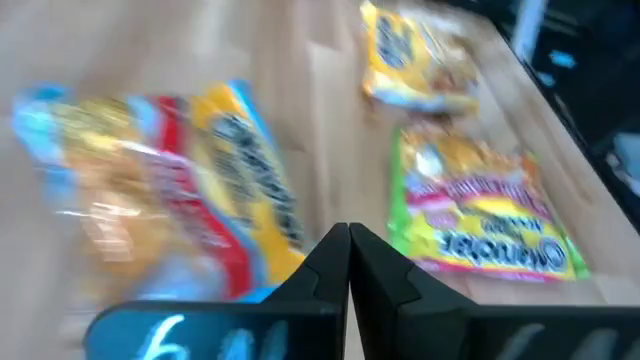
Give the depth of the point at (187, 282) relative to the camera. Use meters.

0.134

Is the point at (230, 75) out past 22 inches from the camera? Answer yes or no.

no

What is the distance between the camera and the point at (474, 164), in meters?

0.229

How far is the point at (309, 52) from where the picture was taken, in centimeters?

31.0

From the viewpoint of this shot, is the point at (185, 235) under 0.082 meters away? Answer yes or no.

no

